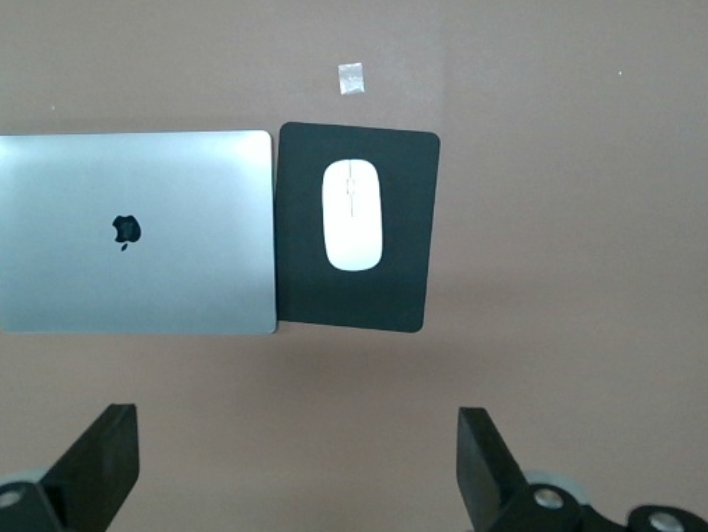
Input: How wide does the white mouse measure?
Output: 0.058 m
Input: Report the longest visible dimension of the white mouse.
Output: 0.113 m
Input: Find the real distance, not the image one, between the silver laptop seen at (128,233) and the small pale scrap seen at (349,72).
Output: 0.280 m
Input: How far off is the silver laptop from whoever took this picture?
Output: 0.560 m
